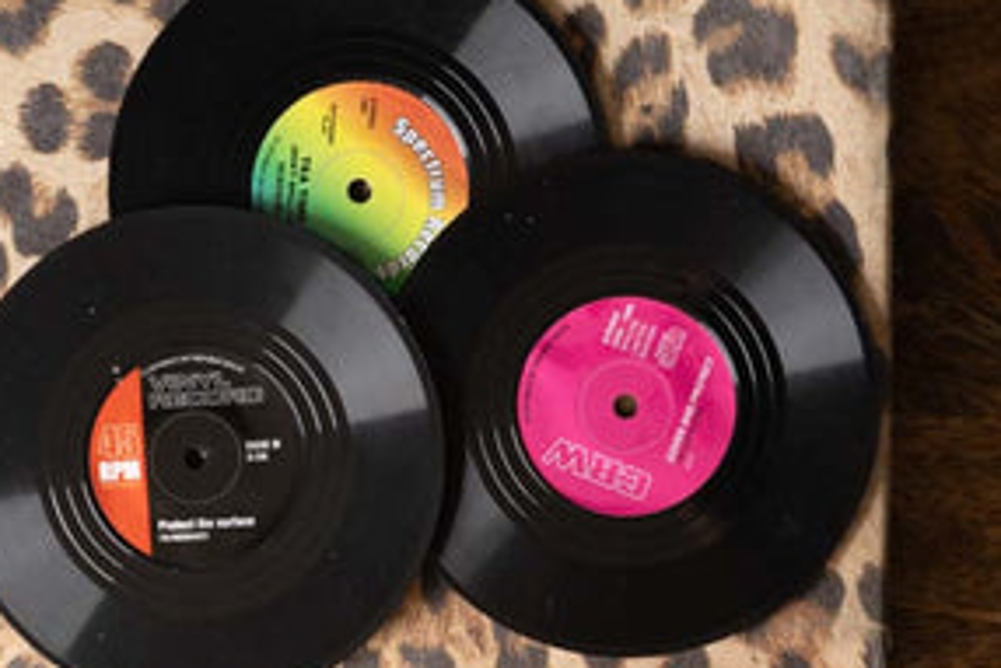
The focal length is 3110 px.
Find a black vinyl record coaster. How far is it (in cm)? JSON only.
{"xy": [642, 403], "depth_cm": 62.8}
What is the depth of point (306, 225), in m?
0.630
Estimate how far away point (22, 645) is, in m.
0.635
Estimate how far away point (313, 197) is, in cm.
63.1
